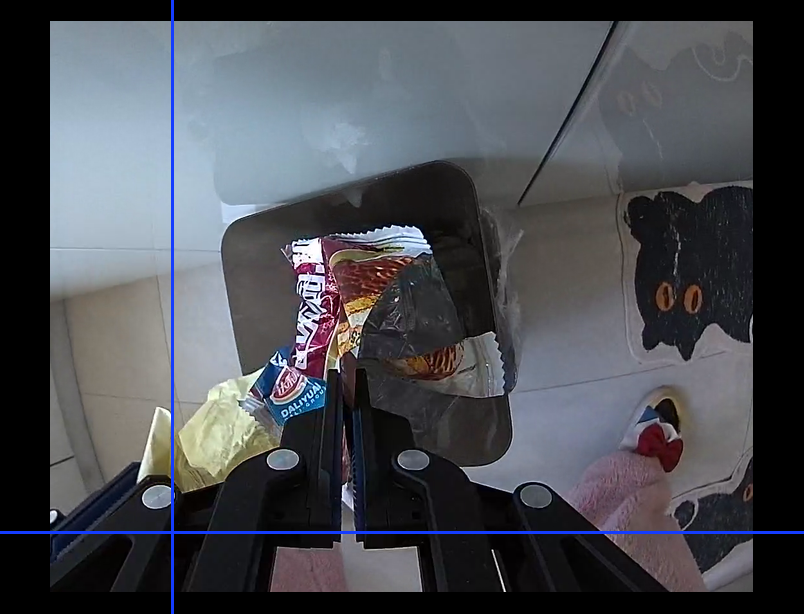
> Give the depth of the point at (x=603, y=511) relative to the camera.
The depth is 431 mm.
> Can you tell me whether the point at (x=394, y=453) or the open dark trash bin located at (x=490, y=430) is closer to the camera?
Going with the point at (x=394, y=453).
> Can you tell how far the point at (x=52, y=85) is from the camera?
63 mm, roughly.
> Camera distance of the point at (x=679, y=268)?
It's roughly 531 mm from the lens.
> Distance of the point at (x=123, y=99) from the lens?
I'd say 87 mm.
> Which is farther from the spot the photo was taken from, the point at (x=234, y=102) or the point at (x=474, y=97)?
The point at (x=474, y=97) is farther.
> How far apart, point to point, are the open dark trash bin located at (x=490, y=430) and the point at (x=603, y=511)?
Approximately 351 mm.
